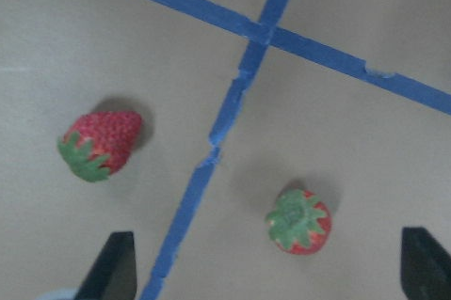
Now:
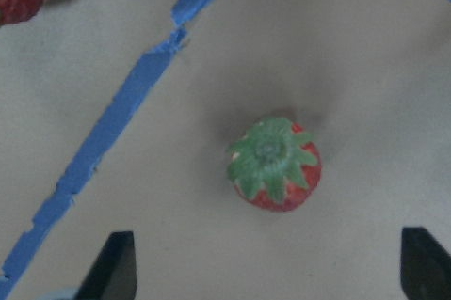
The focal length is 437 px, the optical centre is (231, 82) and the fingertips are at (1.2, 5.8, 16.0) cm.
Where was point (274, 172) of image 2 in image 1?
[300, 228]
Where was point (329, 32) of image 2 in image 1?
[312, 126]
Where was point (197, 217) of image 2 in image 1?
[254, 273]
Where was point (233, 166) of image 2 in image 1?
[272, 231]
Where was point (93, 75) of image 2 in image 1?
[164, 191]
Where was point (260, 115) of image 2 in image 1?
[281, 190]
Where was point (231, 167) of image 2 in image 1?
[271, 231]
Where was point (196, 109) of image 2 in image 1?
[237, 197]
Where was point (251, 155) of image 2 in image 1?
[282, 220]
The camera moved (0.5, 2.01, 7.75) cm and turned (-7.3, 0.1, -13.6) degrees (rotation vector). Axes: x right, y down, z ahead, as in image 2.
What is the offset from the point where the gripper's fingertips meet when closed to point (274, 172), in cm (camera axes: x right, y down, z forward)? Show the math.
In image 1: (300, 228)
Lens distortion: small
With the camera's turn undone = (300, 228) rotated by (7.3, -0.1, 13.6) degrees = (268, 180)
Shift in y = 180 - 172 = 8 px, too small to triangulate
Estimated depth ~ 13.9 cm
Right of the camera = (x - centre x) * depth / focal length = (274 - 231) * 13.9 / 437 = 1.4 cm
Down from the camera = (y - centre y) * depth / focal length = (172 - 82) * 13.9 / 437 = 2.9 cm
From the fingertips = (right, down, depth) - fingertips = (1.4, 2.9, 13.9) - (1.2, 5.8, 16.0) = (0.2, -2.9, -2.1) cm
Is that point where the fingertips would close? no
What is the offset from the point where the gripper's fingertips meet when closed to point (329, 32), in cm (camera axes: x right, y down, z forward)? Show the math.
In image 1: (312, 126)
Lens distortion: small
With the camera's turn undone = (312, 126) rotated by (7.3, -0.1, 13.6) degrees = (305, 88)
Shift in y = 88 - 32 = 56 px
Pixels from centre = 88 - 82 = 6 px
Depth = (focal length * move down - pixels from centre * move ahead) / shift = (437 * 2.01 - 6 * 7.75) / 56 = (878.37 - 46.5) / 56 = 831.87 / 56 = 14.9 cm
Right of the camera = (x - centre x) * depth / focal length = (329 - 231) * 14.9 / 437 = 3.3 cm
Down from the camera = (y - centre y) * depth / focal length = (32 - 82) * 14.9 / 437 = -1.7 cm
From the fingertips = (right, down, depth) - fingertips = (3.3, -1.7, 14.9) - (1.2, 5.8, 16.0) = (2.1, -7.5, -1.1) cm
Is that point where the fingertips would close? no
